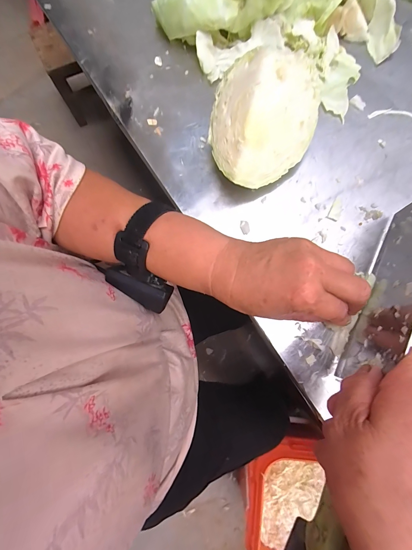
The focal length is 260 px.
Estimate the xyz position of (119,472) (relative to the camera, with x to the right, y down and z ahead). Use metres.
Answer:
(-0.069, 0.158, 0.211)

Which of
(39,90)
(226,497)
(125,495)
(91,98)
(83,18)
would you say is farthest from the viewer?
(39,90)

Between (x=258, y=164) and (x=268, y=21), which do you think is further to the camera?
(x=268, y=21)

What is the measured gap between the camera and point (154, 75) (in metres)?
0.306

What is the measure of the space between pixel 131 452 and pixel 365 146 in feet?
1.309

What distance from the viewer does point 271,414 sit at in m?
0.553

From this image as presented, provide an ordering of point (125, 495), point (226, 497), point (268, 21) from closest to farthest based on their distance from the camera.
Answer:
point (125, 495)
point (268, 21)
point (226, 497)

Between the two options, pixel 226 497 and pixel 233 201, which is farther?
pixel 226 497

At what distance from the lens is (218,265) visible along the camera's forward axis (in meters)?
0.229

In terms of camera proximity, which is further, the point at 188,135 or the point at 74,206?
the point at 188,135

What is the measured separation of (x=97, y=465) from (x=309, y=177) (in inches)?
13.04

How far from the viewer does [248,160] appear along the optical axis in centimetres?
24.8

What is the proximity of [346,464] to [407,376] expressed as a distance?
62mm

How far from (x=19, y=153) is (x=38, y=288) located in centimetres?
12.1

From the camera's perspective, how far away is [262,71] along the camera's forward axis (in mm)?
230

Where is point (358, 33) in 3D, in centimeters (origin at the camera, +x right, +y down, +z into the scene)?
(18.5, -29.3, 32.0)

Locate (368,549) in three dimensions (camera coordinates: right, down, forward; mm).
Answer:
(73, 123, 118)

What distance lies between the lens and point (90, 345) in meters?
0.209

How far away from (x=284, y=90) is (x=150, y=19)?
215 mm

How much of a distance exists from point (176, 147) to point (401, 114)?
269 mm

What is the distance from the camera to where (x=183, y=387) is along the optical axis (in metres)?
0.383

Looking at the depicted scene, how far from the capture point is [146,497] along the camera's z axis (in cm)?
24.3

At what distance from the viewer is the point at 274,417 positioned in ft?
1.794
